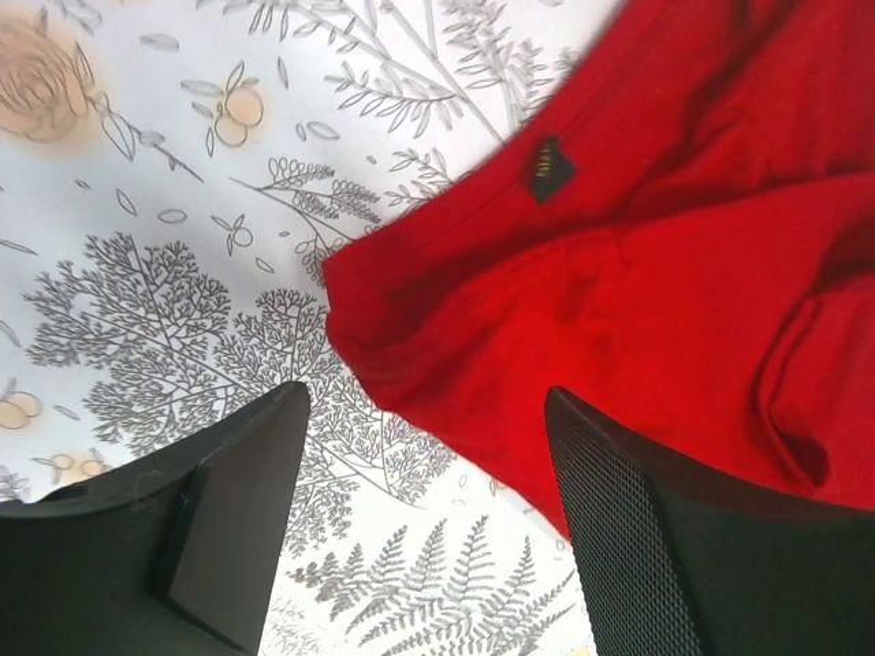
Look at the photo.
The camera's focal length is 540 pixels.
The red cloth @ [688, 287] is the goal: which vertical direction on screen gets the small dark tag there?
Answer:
Down.
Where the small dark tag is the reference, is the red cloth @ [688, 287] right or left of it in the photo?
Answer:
Right.
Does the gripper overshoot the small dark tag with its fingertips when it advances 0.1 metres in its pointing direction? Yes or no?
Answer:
Yes.
